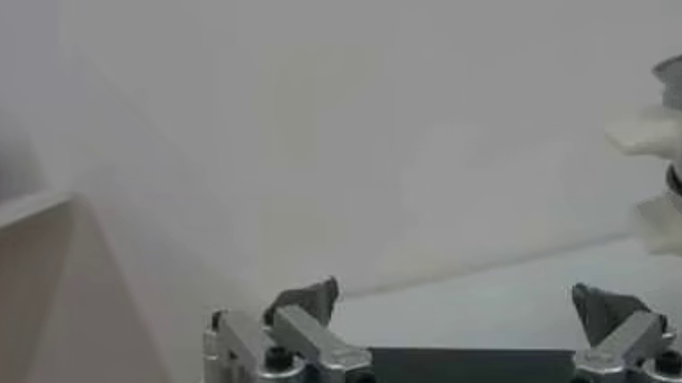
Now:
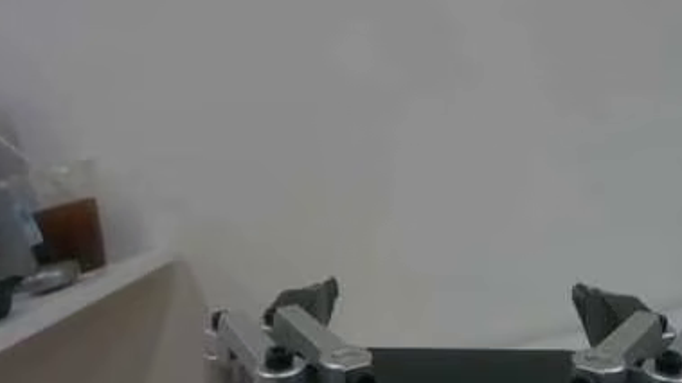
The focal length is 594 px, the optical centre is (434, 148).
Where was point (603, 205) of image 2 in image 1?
[500, 153]
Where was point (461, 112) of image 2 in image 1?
[365, 57]
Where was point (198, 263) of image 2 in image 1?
[97, 202]
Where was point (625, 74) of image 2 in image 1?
[525, 26]
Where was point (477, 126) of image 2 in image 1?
[381, 72]
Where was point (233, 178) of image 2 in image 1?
[132, 117]
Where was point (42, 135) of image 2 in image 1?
out of view
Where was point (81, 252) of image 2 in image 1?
out of view
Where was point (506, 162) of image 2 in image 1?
[408, 108]
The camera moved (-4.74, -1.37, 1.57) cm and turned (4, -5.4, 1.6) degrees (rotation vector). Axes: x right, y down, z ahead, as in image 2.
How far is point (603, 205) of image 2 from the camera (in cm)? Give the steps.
Same point in image 1: (500, 153)
Lens distortion: small
Corrected for the turn = (500, 153) rotated by (-4, 5.4, -1.6) degrees = (558, 192)
Parallax in x = 558 - 603 = -45 px
Pixels from centre = 558 - 434 = 124 px
Depth = (focal length · move right - pixels from centre · move ahead) / parallax = (594 · (-4.74) - 124 · 1.57) / (-45) = (-2815.56 - 194.68) / (-45) = -3010.24 / (-45) = 66.9 cm
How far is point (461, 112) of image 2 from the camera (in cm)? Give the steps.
Same point in image 1: (365, 57)
Lens distortion: small
Corrected for the turn = (365, 57) rotated by (-4, 5.4, -1.6) degrees = (420, 101)
Parallax in x = 420 - 461 = -41 px
Pixels from centre = 420 - 434 = -14 px
Depth = (focal length · move right - pixels from centre · move ahead) / parallax = (594 · (-4.74) - (-14) · 1.57) / (-41) = (-2815.56 - (-21.98)) / (-41) = -2793.58 / (-41) = 68.1 cm
